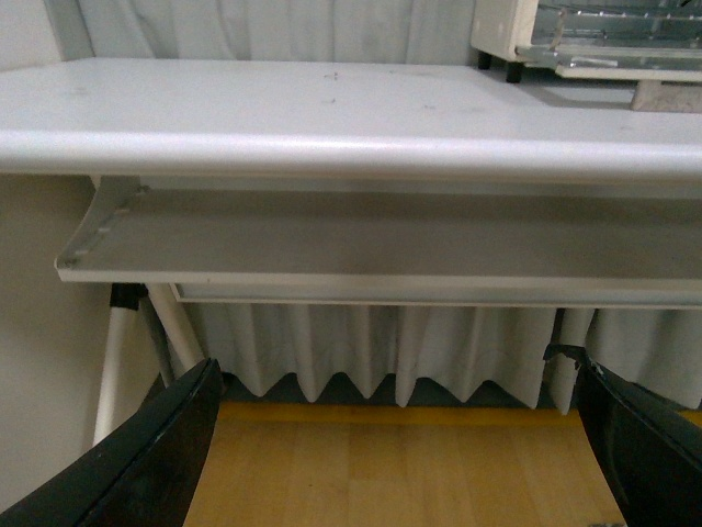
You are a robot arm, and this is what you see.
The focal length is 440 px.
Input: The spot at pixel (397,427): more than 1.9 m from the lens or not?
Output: no
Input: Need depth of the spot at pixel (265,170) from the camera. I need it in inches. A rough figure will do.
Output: 12
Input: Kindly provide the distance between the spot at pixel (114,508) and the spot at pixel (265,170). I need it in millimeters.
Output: 263
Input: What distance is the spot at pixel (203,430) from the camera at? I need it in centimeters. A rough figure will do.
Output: 9
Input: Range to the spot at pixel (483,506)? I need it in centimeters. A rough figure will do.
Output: 80
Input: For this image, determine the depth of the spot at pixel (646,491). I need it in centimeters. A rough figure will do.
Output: 8
